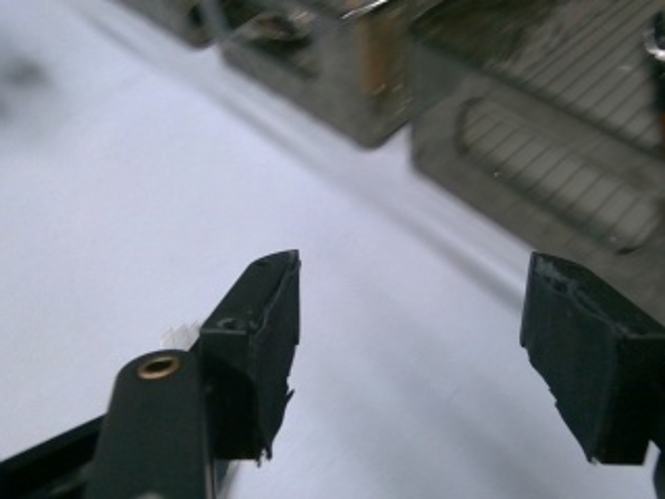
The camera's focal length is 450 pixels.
* **nearest to cam (pixel column 645, row 250|pixel column 192, row 233):** pixel column 645, row 250
* **depth of pixel column 481, row 427:** 16.3 centimeters
* **pixel column 541, row 437 distance to camera:** 15.8 centimeters
* **pixel column 32, row 192 camera distance:** 27.3 centimeters
* **pixel column 194, row 173 distance from pixel column 481, row 427:** 19.8 centimeters
* **estimated depth of pixel column 256, row 227:** 23.2 centimeters
* **depth reading for pixel column 194, row 173:** 26.2 centimeters
